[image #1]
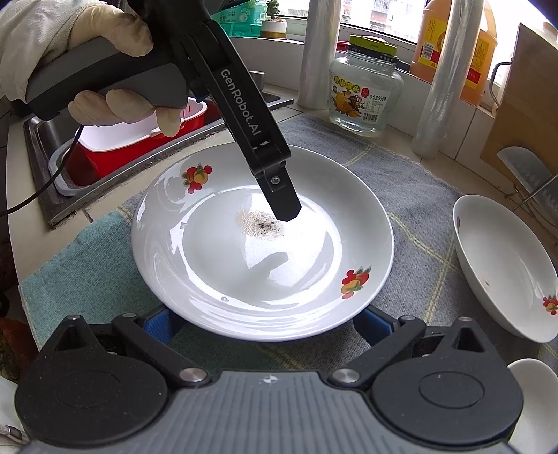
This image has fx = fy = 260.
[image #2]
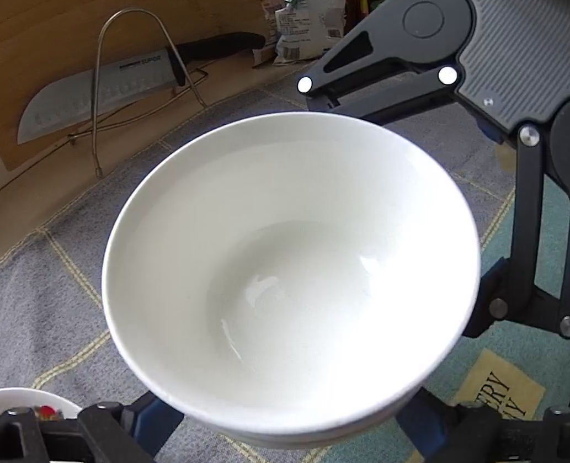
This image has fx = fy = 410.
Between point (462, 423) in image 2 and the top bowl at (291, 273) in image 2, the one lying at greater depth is the top bowl at (291, 273) in image 2.
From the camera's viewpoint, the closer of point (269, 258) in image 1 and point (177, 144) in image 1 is point (269, 258) in image 1.
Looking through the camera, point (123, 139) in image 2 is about 41.7 cm away.
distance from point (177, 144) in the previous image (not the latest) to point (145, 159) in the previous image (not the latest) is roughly 4.4 cm
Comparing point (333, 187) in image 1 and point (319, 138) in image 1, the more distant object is point (319, 138) in image 1.
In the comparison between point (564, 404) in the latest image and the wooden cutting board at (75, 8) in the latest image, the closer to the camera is point (564, 404) in the latest image.
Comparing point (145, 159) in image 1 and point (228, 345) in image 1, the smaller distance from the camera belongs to point (228, 345) in image 1.
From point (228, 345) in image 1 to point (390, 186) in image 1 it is 22.5 cm.
